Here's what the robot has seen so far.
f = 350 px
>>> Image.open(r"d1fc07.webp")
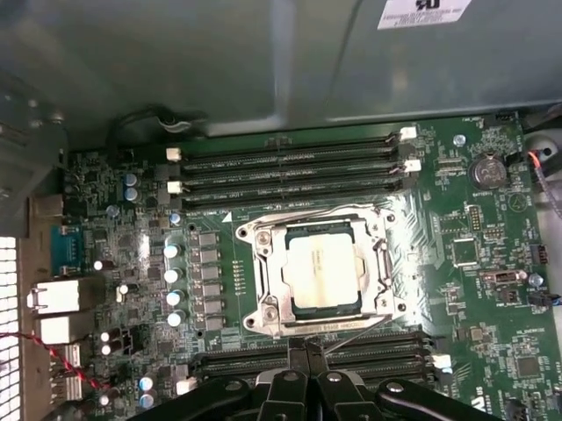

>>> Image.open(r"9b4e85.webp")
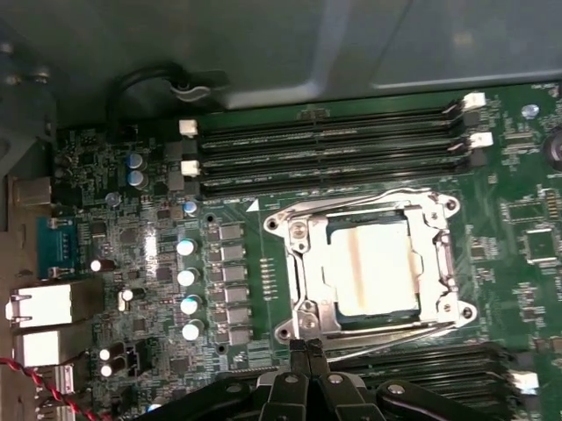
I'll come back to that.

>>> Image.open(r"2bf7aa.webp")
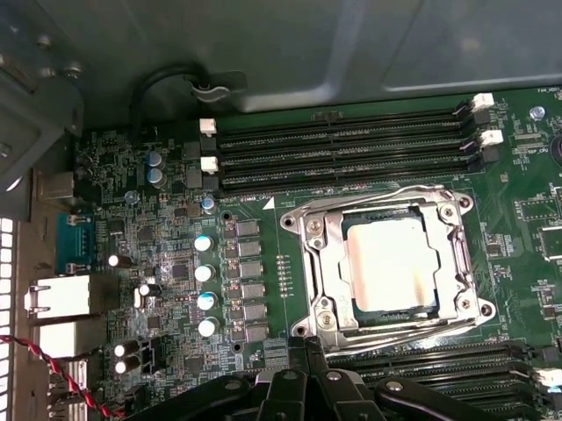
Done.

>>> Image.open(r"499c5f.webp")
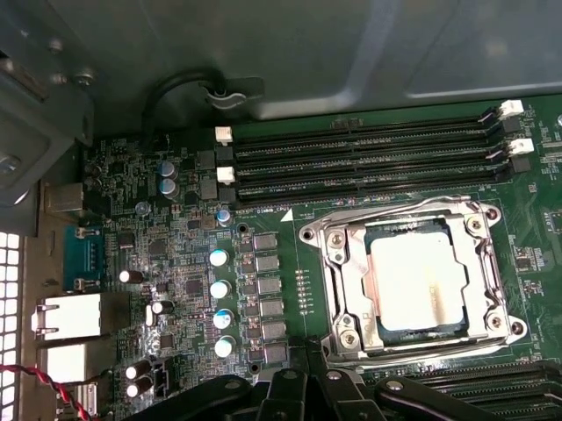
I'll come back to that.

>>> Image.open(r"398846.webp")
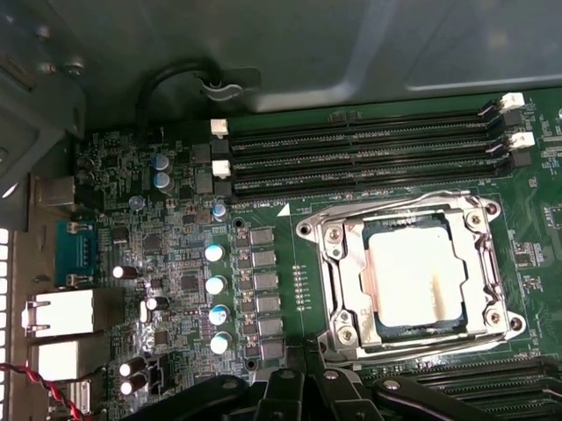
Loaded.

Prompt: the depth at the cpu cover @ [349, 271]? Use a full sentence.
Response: The distance between the lens and the cpu cover @ [349, 271] is 6.4 inches.

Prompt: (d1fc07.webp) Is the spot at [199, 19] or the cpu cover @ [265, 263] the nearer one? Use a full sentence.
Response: Depth-wise, of the spot at [199, 19] and the cpu cover @ [265, 263], the nearer is the spot at [199, 19].

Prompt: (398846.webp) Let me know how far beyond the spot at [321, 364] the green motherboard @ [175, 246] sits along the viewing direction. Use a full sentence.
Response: The additional distance from the camera to the green motherboard @ [175, 246], beyond the spot at [321, 364], is 1.6 inches.

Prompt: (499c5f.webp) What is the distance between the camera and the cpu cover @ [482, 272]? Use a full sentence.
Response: From where the picture was taken, the cpu cover @ [482, 272] is about 6.5 inches away.

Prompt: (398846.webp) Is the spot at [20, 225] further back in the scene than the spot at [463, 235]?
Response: No

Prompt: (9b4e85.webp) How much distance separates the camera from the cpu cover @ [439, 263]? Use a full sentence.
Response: The depth of the cpu cover @ [439, 263] is 6.9 inches.

